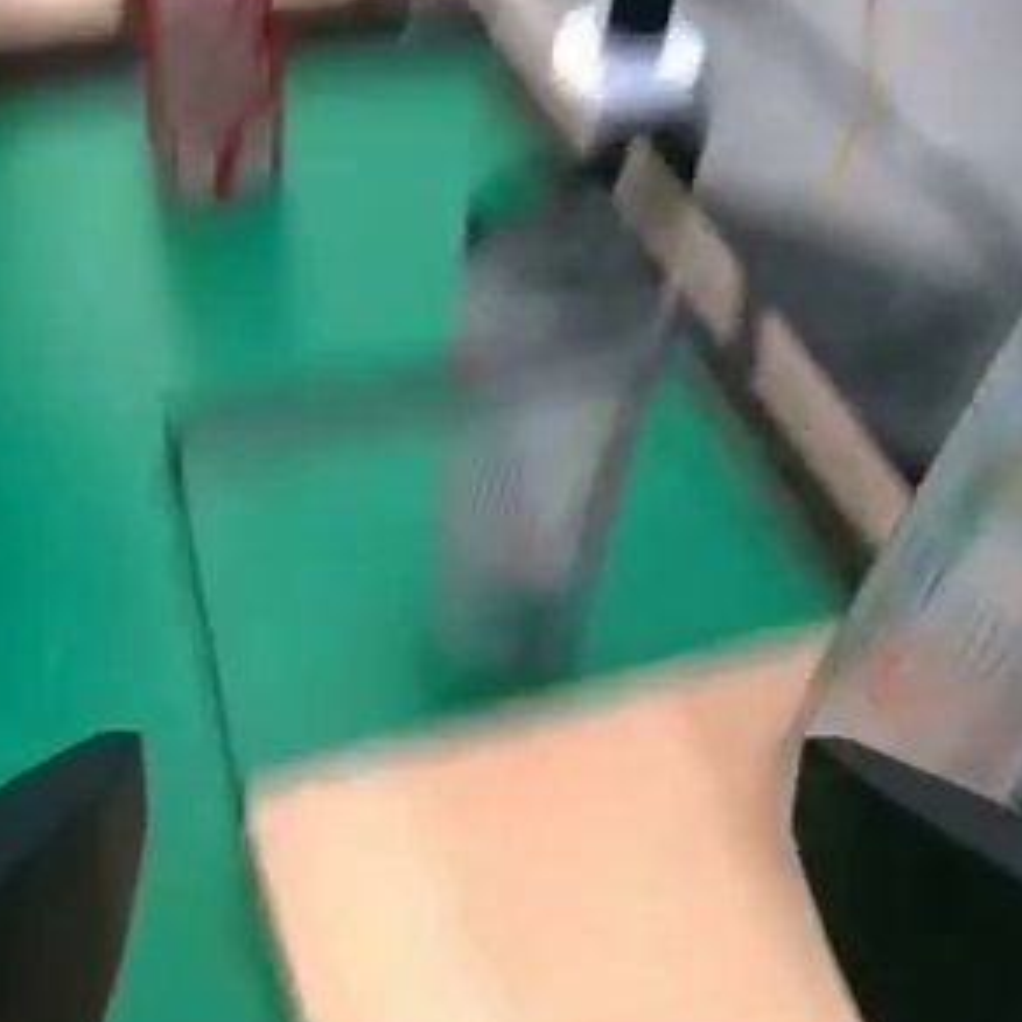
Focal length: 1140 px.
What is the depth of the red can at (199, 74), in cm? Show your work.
True size ≈ 6.0 cm
Edge pixels: (145, 81), (281, 66)
Apparent size = √((281 - 145)² + (81 - 66)²) = 137 px
Depth = focal length · true size / apparent size = 1140 · 6.0 / 137 = 49.9 cm
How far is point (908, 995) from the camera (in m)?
0.088
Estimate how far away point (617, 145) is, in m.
0.544
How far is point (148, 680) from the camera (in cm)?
37.3
